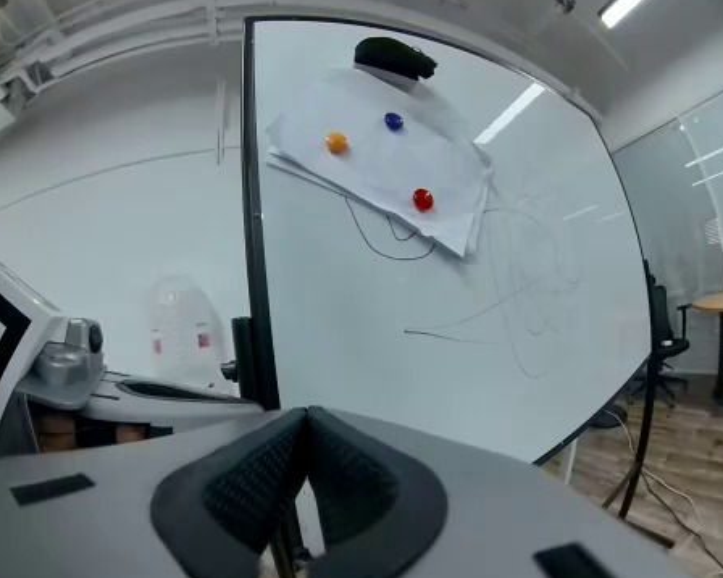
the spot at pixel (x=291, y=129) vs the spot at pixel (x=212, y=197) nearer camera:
The spot at pixel (x=291, y=129)
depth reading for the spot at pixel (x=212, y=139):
1140 millimeters
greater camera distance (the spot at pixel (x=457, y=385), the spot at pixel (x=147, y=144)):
The spot at pixel (x=147, y=144)
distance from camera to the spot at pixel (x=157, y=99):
1040 millimeters
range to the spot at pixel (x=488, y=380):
325 millimeters
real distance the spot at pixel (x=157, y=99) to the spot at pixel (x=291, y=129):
1855 millimeters
